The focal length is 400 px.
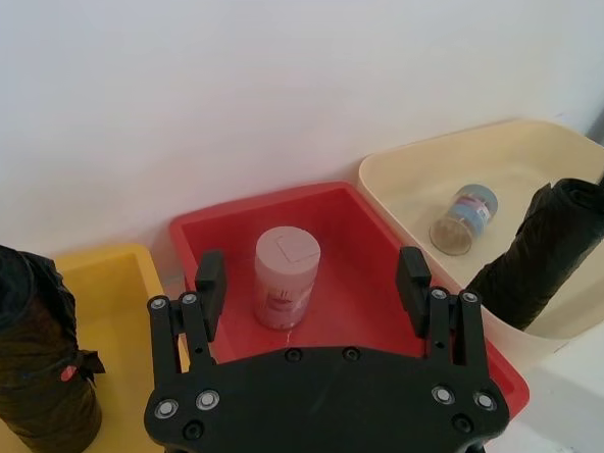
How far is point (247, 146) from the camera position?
337 millimetres

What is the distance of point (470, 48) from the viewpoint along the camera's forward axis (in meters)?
0.411

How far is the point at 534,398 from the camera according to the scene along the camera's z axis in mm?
332

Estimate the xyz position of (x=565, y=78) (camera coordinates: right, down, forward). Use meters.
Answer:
(0.362, -0.204, 0.550)

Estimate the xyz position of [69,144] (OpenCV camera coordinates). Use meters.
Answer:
(-0.150, -0.053, 0.258)

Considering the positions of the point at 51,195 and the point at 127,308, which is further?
the point at 127,308

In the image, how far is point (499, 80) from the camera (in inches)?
18.58

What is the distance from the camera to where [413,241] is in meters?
0.341

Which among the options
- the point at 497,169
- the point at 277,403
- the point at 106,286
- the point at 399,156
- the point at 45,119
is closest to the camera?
the point at 277,403

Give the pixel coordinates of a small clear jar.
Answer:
[462,217]

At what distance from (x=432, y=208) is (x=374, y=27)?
0.242m

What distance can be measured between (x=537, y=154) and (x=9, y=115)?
60.7 centimetres

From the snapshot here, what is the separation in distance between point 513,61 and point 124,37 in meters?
0.424

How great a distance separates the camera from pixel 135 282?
32.3 cm

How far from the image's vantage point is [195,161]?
31.8 centimetres

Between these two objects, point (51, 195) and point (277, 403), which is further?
point (51, 195)

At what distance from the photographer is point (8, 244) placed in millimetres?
277

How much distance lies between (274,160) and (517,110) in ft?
1.212
